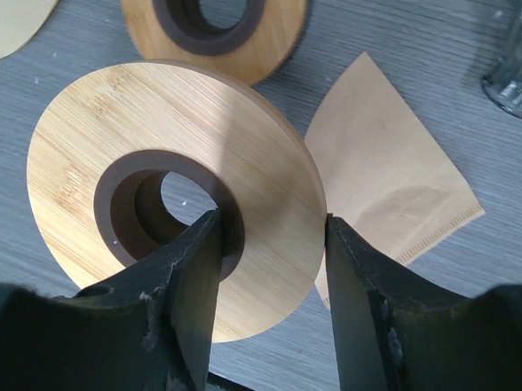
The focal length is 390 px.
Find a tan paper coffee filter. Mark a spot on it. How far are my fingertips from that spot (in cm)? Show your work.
Where the fingertips would meet: pixel (273, 223), depth ≈ 14.9 cm
Tan paper coffee filter: pixel (398, 191), depth ≈ 22.6 cm
Ahead = object depth − fingertip depth = 22.6 − 14.9 = 7.7 cm
Right of the fingertips ≈ 7.2 cm
Down from the fingertips ≈ -1.0 cm
Total distance = √(ahead² + right² + down²) = √(7.7² + 7.2² + (-1.0)²) = 10.6 cm
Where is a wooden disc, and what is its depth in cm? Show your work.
Position in the image: (249, 63)
Edges: (127, 24), (303, 24)
Span in the image = 303 − 127 = 176 px
True span ≈ 9.6 cm
Depth = focal length × true span ÷ span in the image = 390 × 9.6 ÷ 176 = 21.3 cm
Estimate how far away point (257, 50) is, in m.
0.20
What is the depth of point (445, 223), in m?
0.23
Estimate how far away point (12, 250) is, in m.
0.30
